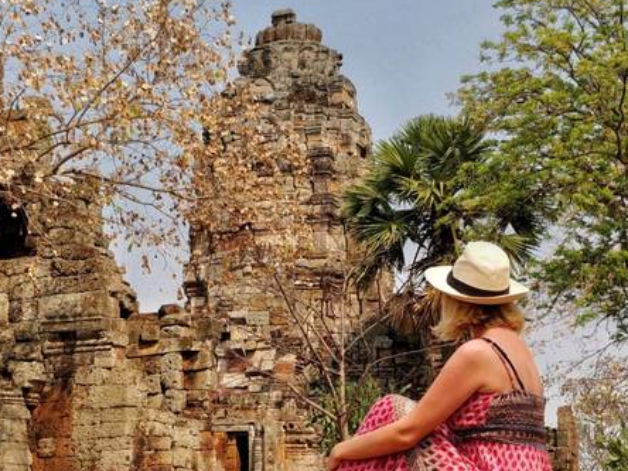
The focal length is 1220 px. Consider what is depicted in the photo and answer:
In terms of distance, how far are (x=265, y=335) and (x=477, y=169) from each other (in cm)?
903

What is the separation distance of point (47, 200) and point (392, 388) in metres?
18.6

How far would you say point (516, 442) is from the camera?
3.80 m

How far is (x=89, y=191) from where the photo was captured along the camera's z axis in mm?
15006

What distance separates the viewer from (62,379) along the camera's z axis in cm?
1708

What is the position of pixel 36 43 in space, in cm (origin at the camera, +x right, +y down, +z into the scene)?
(-272, -188, 1222)

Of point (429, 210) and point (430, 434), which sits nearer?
point (430, 434)

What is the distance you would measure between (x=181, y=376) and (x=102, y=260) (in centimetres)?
202

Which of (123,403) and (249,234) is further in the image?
(249,234)

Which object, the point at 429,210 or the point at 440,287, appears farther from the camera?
the point at 429,210

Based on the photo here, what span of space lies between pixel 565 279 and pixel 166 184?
1087cm

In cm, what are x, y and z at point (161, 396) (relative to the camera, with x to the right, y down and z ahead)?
(-214, 228, 1725)

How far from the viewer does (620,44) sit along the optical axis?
69.9ft

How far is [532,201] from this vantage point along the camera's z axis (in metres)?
23.6

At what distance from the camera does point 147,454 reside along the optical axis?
1664 centimetres

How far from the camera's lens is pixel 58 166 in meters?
11.3

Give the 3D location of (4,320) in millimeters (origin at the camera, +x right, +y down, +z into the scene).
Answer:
(-4328, 1196, 17298)

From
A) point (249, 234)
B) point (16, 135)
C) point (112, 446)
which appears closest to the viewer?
point (16, 135)

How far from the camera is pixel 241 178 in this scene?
1448 cm

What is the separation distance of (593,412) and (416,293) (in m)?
8.71

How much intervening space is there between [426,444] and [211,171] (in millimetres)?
10895

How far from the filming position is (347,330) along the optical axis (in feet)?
104

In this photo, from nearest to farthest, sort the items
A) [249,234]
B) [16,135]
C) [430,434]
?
[430,434], [16,135], [249,234]
